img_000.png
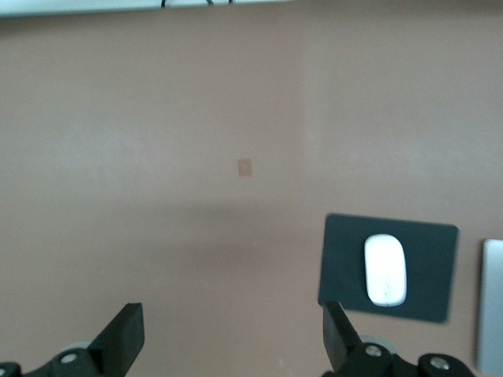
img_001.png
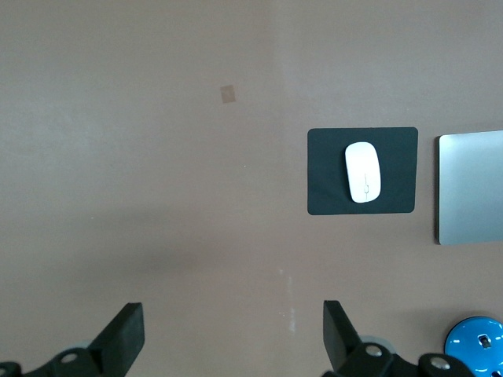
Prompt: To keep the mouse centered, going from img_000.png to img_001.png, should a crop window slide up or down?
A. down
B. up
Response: B

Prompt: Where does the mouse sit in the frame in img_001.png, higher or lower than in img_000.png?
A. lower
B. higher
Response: B

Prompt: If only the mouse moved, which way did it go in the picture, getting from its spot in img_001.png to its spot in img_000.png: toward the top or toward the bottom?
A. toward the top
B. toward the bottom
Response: B

